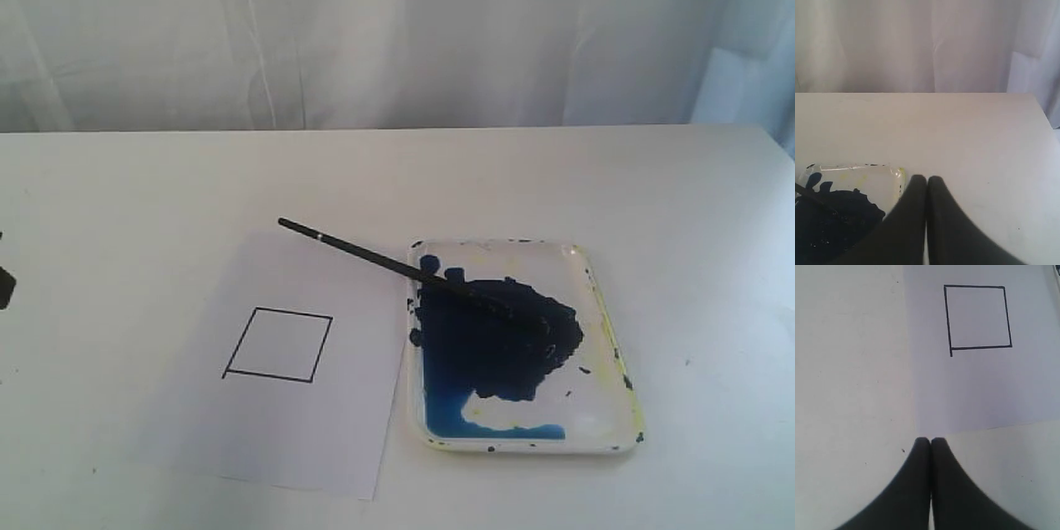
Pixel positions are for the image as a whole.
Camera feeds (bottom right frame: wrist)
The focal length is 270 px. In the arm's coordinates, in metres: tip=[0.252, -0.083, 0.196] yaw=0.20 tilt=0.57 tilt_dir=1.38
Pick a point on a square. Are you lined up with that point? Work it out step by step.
Square: at (978, 318)
Where the gripper would land: (888, 441)
Error right in the image ≈ 0.105 m
Error up in the image ≈ 0.147 m
Image right, in the arm's axes = (cos(yaw), sin(yaw)) = (cos(0.20), sin(0.20)) = (0.980, 0.199)
Image up, in the arm's axes = (-sin(yaw), cos(yaw)) = (-0.199, 0.980)
Move = error right × image right + error up × image up = 0.105 × (0.980, 0.199) + 0.147 × (-0.199, 0.980) = (0.074, 0.165) m
Target = tip + move = (0.252, -0.083) + (0.074, 0.165) = (0.326, 0.082) m
Distance to move = √(0.074² + 0.165²) = 0.181 m
Lined up (within 0.02 m)? 0.181 ≥ 0.02, so no
